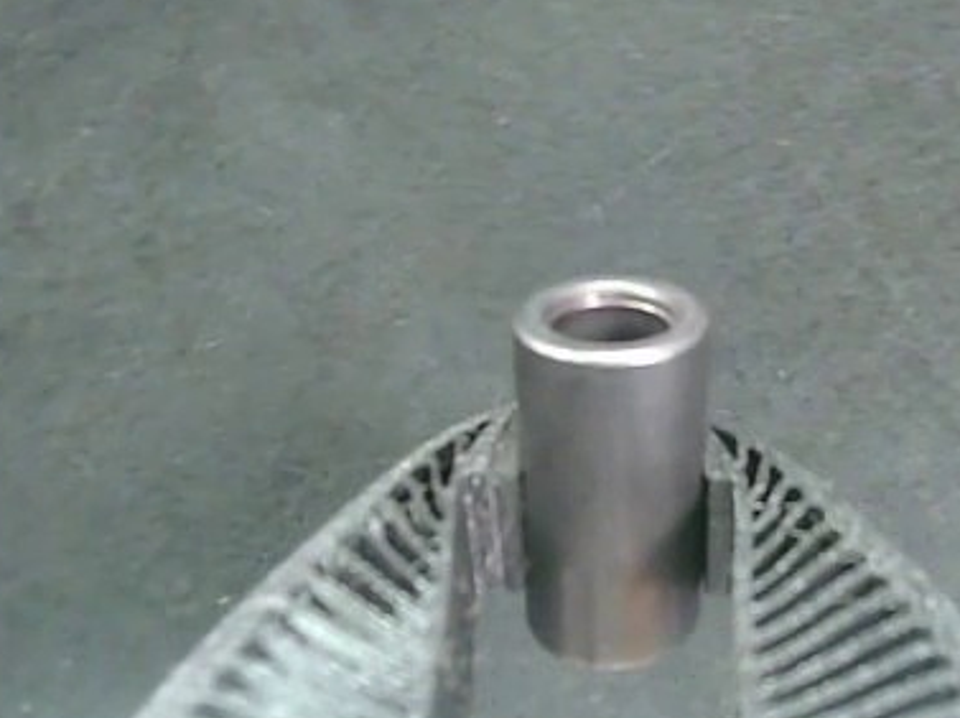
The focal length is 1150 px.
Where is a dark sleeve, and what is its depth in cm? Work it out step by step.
Location: (612, 398)
Edges: (523, 473), (704, 473)
Size in the image = 704 - 523 = 181 px
Real size ≈ 1.9 cm
Distance = focal length * real size / size in the image = 1150 * 1.9 / 181 = 12.1 cm
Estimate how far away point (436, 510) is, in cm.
11.3
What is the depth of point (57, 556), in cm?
18.7
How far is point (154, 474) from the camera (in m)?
0.190
